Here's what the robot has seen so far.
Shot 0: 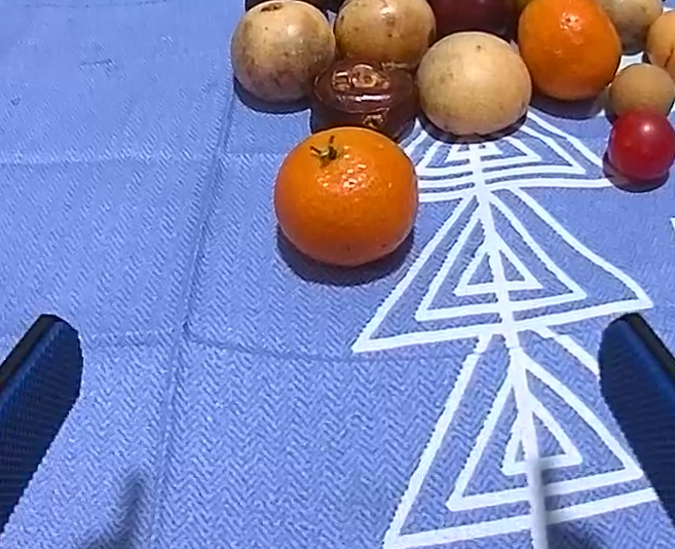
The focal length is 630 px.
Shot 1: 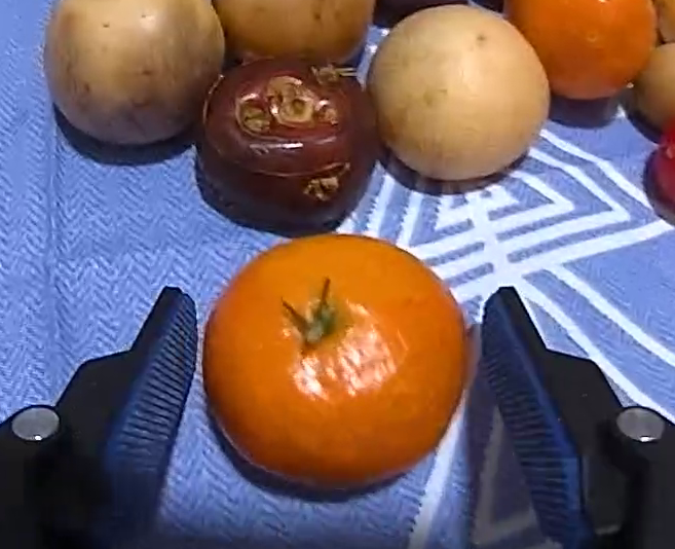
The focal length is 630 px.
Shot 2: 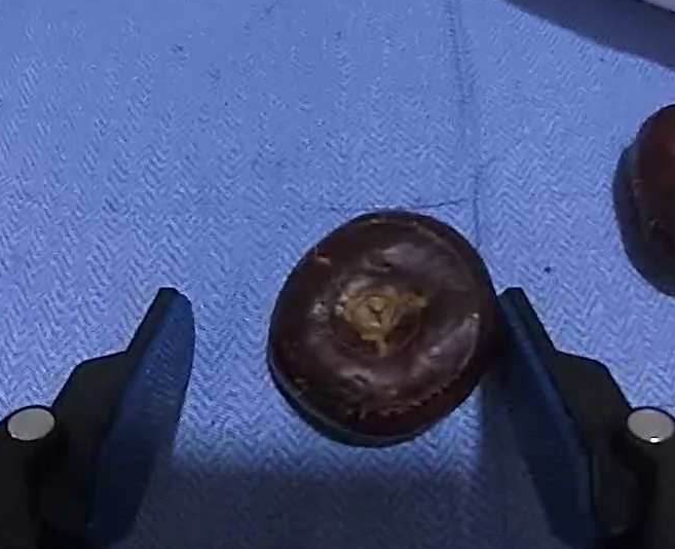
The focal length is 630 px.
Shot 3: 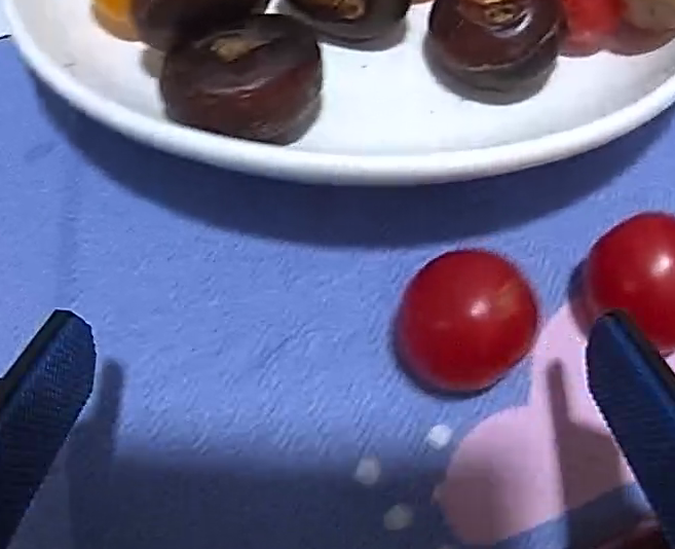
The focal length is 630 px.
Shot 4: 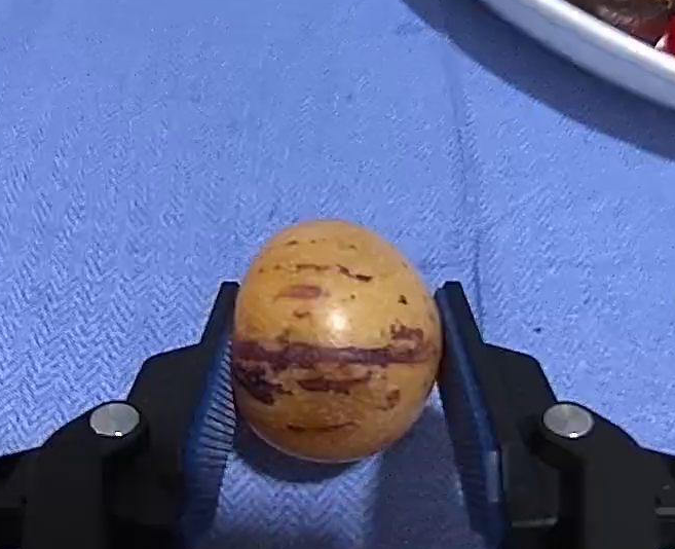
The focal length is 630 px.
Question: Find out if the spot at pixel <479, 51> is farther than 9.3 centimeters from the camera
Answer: Yes

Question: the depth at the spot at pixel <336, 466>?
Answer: Roughly 13.3 centimeters from the viewpoint.

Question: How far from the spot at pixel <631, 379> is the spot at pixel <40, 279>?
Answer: Approximately 15.1 centimeters.

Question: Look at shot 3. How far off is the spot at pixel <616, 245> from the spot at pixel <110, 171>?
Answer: Around 13.7 centimeters, point to point.

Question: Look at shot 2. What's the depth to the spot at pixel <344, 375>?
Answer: Around 10.7 centimeters.

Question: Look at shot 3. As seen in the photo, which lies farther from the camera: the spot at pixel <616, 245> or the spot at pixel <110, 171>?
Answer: It's the spot at pixel <110, 171>.

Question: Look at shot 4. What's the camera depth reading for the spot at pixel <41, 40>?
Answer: Around 19.0 centimeters.

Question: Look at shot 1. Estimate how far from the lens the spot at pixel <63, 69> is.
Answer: Depth: 12.7 centimeters.

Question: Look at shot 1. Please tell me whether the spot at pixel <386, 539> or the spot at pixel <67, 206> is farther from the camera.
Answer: It would be the spot at pixel <67, 206>.

